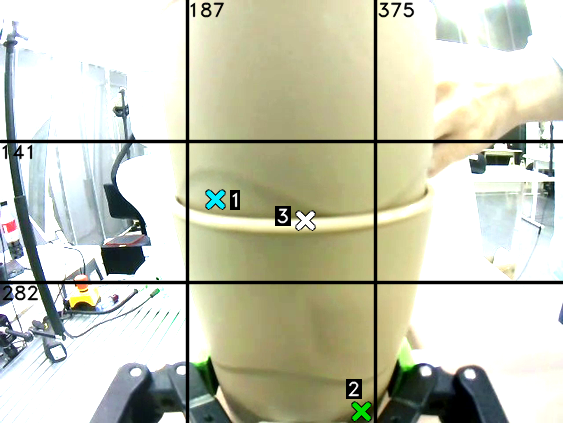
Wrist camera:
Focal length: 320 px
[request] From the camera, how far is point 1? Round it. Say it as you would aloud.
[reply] Seven centimetres.
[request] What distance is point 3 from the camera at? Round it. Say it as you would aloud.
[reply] Six centimetres.
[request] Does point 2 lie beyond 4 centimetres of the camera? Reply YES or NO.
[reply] YES.
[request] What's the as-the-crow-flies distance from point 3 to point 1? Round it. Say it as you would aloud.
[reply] Two centimetres.
